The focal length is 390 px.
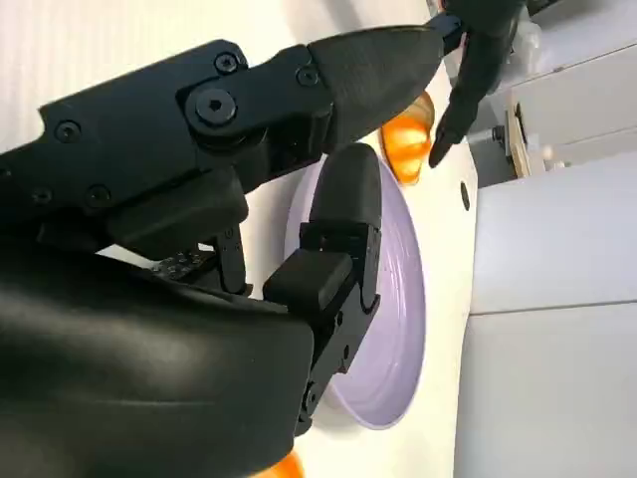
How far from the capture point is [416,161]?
44.6 cm

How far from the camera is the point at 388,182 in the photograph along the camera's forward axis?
0.382 metres

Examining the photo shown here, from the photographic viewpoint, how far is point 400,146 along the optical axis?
434 mm
